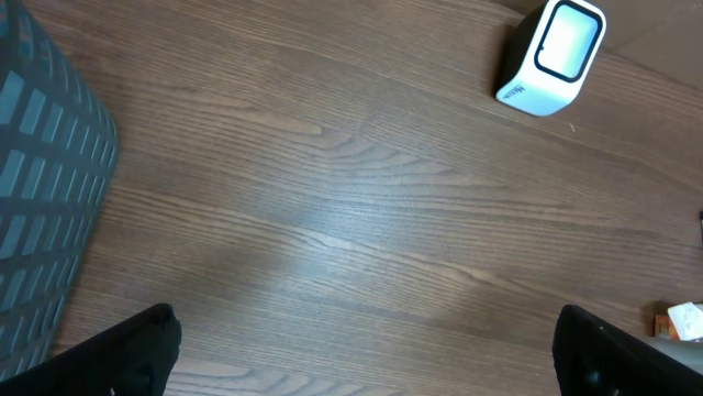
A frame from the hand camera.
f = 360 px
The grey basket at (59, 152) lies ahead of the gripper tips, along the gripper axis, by 15.5 cm.
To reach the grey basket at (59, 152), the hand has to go left.
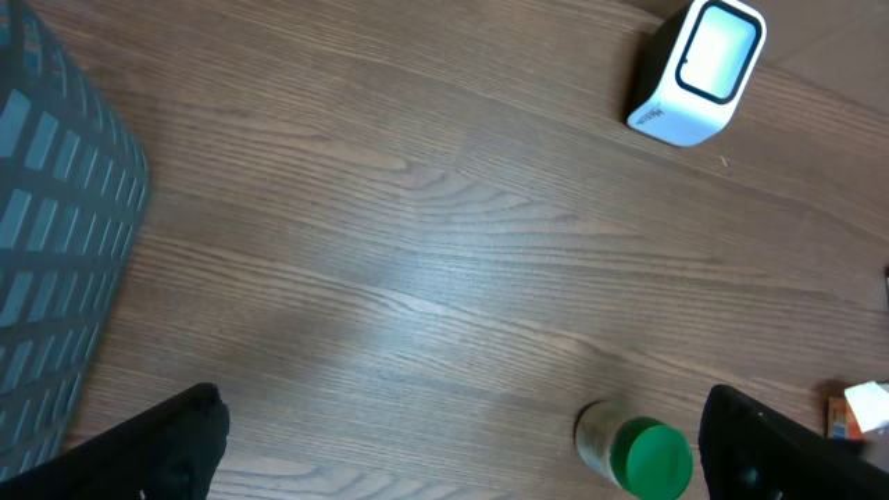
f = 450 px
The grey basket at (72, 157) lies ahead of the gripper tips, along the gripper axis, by 15.2 cm.
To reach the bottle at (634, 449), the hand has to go right.
